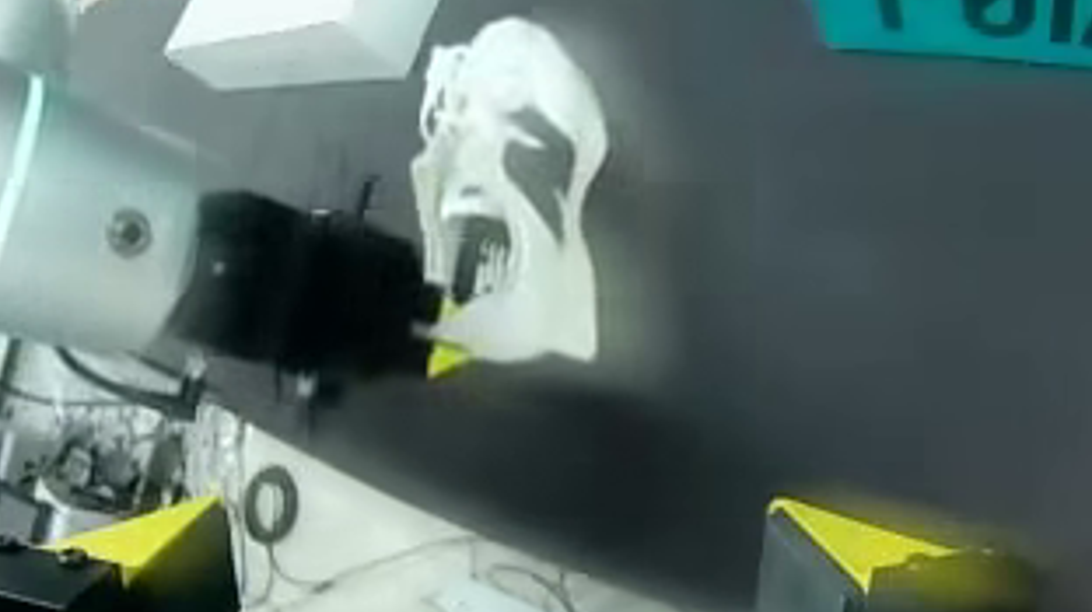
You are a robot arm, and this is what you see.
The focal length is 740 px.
(1) Please work out how wide the shoe at (516, 187) is.
Solution: ~11.8 cm
(2) what is distance of the shoe at (516, 187) to the camera
Solution: ~46.8 cm
